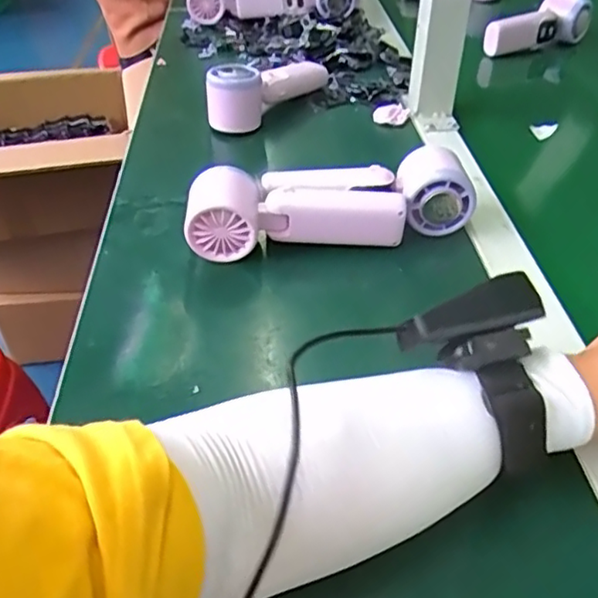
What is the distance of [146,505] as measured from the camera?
210mm

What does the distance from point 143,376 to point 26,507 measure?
20.6 centimetres

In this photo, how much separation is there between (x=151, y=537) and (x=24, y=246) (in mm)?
1080

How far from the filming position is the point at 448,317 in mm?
308

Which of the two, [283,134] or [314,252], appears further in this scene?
[283,134]

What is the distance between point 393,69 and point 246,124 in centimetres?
22.4

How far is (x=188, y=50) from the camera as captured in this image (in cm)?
85.0

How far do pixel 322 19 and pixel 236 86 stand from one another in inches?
11.38

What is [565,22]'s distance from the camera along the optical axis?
2.688 ft

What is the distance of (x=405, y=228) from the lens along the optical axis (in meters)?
0.490

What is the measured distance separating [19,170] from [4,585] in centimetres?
86.1

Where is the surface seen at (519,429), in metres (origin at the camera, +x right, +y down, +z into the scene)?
(0.104, 0.061, 0.292)

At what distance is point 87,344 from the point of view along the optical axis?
16.34 inches

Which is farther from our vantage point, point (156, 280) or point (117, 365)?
point (156, 280)

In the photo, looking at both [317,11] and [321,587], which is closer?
[321,587]

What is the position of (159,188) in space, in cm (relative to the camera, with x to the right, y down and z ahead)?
(-12.7, -10.0, 56.2)

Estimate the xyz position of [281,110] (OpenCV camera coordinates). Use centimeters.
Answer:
(-1.9, -20.7, 67.7)

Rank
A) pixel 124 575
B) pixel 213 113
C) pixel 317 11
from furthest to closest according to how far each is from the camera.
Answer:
pixel 317 11, pixel 213 113, pixel 124 575

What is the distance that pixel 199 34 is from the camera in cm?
87.4

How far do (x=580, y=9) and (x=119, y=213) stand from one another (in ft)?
2.207

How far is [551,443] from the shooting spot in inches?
11.99

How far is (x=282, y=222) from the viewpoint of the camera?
18.66 inches

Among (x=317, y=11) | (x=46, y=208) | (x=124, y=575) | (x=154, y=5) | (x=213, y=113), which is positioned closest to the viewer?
(x=124, y=575)
